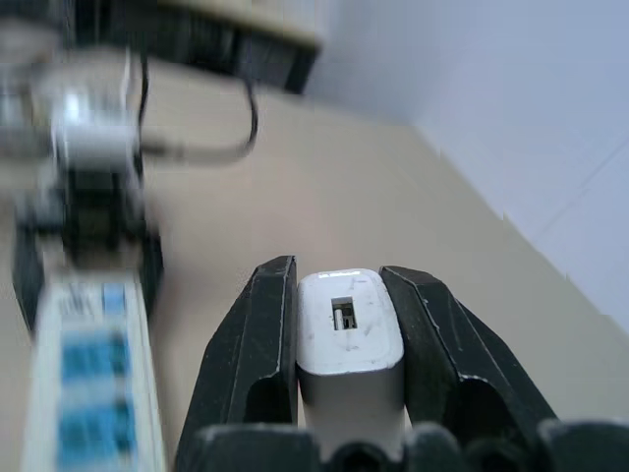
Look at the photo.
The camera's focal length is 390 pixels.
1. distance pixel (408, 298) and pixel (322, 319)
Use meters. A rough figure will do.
0.02 m
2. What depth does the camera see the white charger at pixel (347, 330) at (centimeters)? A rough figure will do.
8 cm
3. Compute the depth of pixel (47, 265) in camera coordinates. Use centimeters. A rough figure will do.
25 cm
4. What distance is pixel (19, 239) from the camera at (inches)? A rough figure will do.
10 in
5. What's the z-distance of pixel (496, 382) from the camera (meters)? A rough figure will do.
0.06 m
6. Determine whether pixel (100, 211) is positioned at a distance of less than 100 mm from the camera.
No
